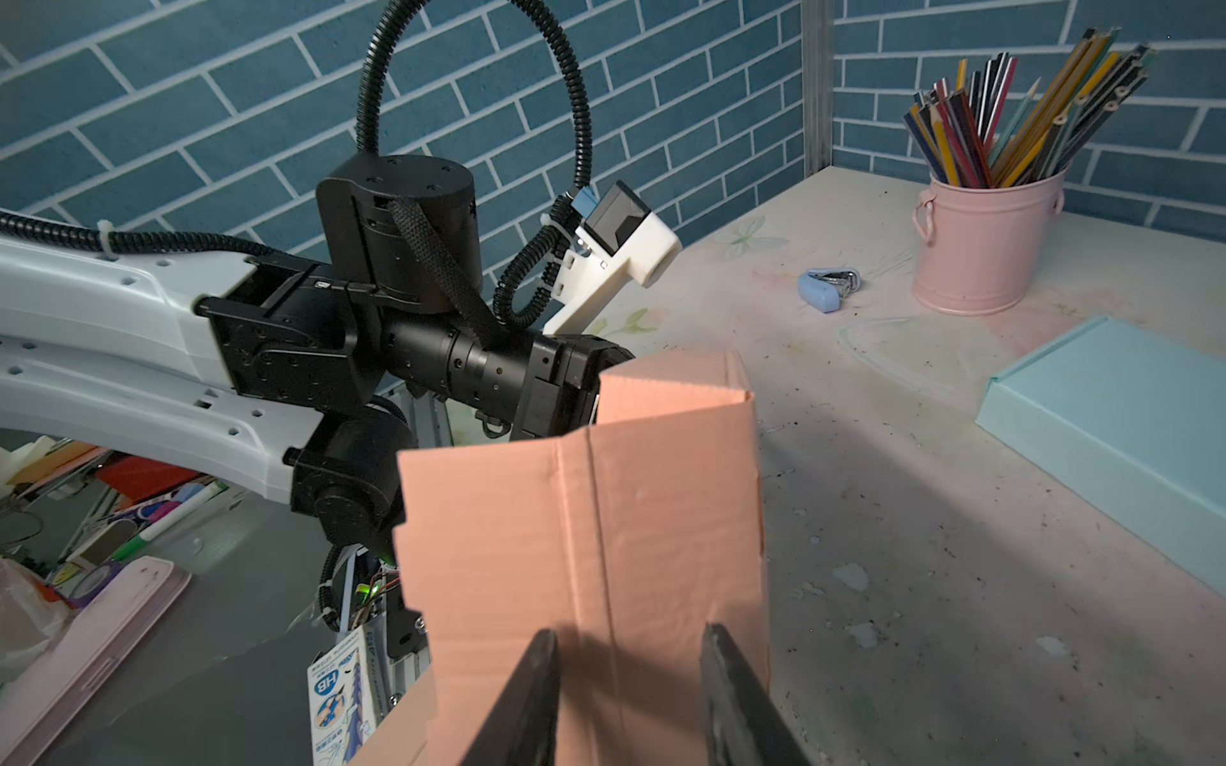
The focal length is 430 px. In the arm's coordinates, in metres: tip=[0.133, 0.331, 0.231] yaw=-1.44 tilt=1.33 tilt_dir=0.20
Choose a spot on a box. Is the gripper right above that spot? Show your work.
Box: pixel (594, 533)
Where the gripper would land: (618, 648)
Error right in the picture ≈ 0.001 m
Error up in the picture ≈ 0.014 m
Picture right, in the arm's axes = (cos(yaw), sin(yaw)) = (cos(-1.44), sin(-1.44)) = (0.130, -0.991)
Picture up, in the arm's axes = (-sin(yaw), cos(yaw)) = (0.991, 0.130)
Move = error right * picture right + error up * picture up = 0.001 * (0.130, -0.991) + 0.014 * (0.991, 0.130) = (0.014, 0.001) m
Target = tip + move = (0.133, 0.331) + (0.014, 0.001) = (0.147, 0.332) m
Length of the move = sqrt(0.014^2 + 0.001^2) = 0.014 m
Lined up (within 0.02 m)? 0.014 < 0.02, so yes
